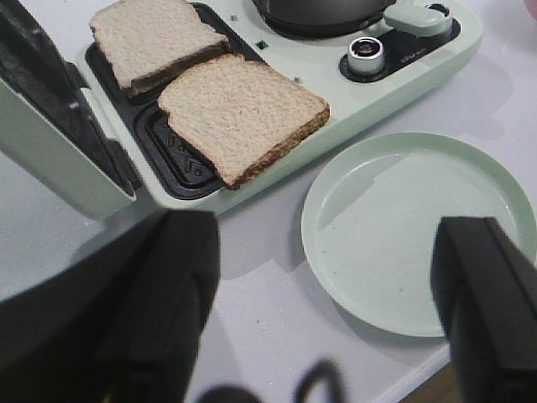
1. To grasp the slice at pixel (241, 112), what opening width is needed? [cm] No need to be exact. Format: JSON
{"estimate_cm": 10}
